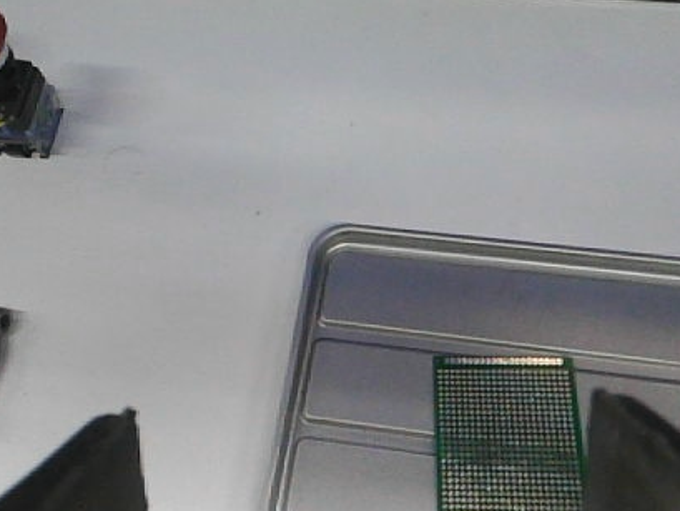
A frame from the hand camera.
[request] Estimate the distance that separates the spot at (100, 348) and the spot at (210, 358). (Unit: cm)
[reply] Approx. 4.9 centimetres.
[request] I want to know how far the spot at (286, 145) is from the camera. (Unit: cm)
[reply] Approx. 40.3 centimetres.
[request] From the spot at (634, 257), how far is the spot at (286, 145)? (Unit: cm)
[reply] Approx. 17.2 centimetres.
[request] Guess how far the spot at (629, 348) is from the lens. (Unit: cm)
[reply] Approx. 34.1 centimetres.
[request] Range to the spot at (100, 348)? (Unit: cm)
[reply] Approx. 36.1 centimetres.
[request] what is distance between the spot at (627, 205) and the spot at (629, 348)
(Unit: cm)
[reply] Approx. 7.2 centimetres.
